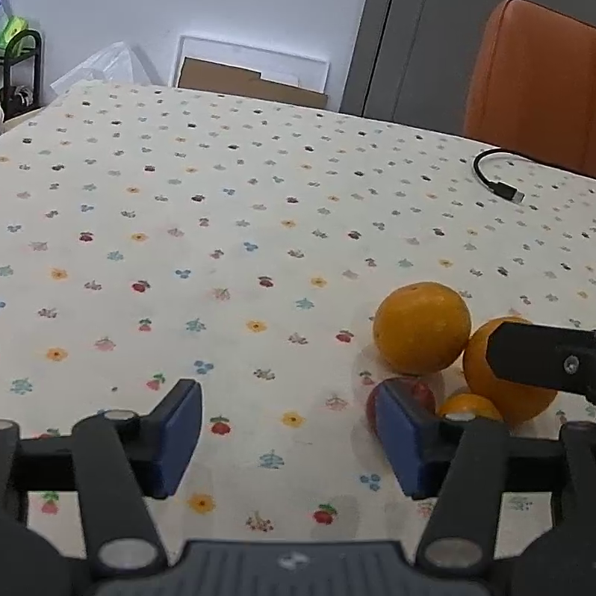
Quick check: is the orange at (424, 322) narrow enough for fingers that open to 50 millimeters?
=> Yes.
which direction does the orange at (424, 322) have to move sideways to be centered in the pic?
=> Left.
